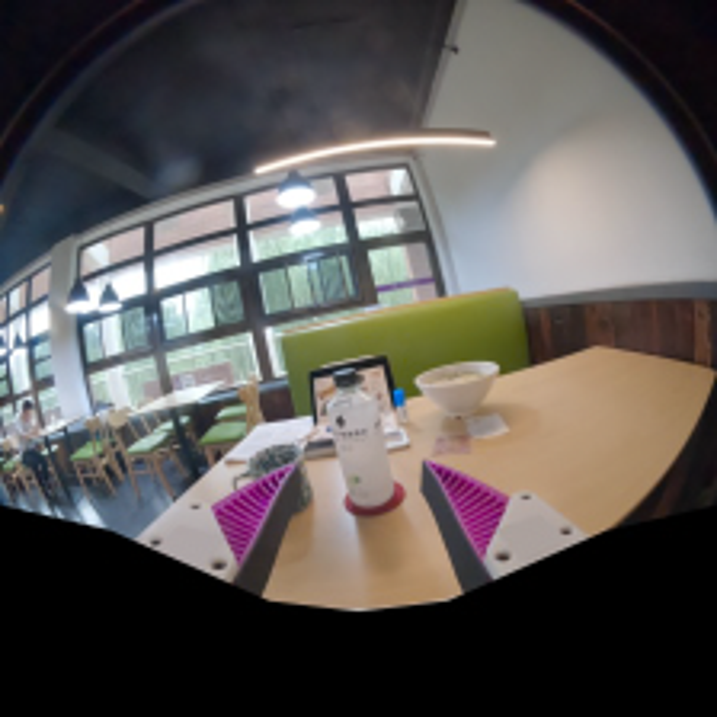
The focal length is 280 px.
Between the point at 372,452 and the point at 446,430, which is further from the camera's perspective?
the point at 446,430

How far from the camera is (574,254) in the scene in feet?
3.48

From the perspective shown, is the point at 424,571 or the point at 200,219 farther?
the point at 200,219

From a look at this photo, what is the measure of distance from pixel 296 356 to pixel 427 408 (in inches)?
36.98

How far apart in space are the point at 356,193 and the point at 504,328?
8.426 feet

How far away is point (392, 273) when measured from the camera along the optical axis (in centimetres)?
329.0

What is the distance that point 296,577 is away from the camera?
0.25 m

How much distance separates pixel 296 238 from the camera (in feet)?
10.20

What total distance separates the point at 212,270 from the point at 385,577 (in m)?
3.53

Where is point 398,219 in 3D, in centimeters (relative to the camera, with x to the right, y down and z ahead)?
(48.5, -174.8, 323.0)

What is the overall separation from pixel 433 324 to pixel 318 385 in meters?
1.03

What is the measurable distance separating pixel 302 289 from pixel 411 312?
194.3cm

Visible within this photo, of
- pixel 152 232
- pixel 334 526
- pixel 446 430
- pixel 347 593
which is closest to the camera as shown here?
pixel 347 593

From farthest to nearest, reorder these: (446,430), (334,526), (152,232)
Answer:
(152,232) → (446,430) → (334,526)

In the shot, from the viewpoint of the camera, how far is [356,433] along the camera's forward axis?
37.0 centimetres

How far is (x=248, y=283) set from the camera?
3.07 metres

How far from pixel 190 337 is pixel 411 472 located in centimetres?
335.3

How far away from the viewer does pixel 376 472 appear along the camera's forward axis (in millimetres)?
380

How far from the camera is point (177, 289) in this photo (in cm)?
288.4

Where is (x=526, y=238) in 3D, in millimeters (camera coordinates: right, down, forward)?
(1070, -762, 1444)

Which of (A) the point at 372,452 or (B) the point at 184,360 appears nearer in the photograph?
(A) the point at 372,452

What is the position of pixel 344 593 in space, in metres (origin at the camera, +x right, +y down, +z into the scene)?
(-0.018, 0.260, 0.221)

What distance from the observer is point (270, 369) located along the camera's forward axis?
320.7 cm
